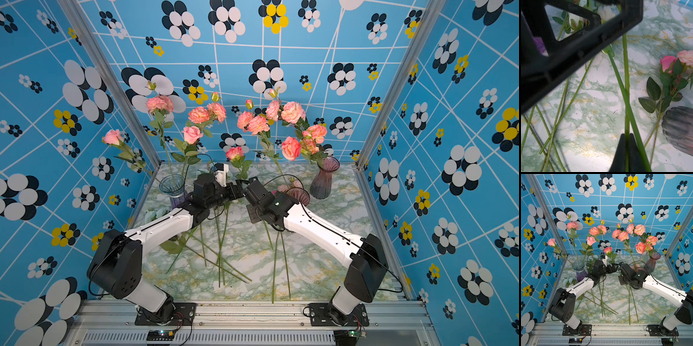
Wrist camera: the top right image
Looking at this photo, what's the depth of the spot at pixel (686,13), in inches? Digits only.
12.5
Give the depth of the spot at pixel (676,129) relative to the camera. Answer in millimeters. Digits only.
188
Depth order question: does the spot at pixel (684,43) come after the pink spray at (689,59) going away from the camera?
Yes.
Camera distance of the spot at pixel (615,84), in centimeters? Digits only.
30.0
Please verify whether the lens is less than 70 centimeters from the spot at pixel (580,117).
Yes.
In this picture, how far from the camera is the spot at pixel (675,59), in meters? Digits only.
0.248
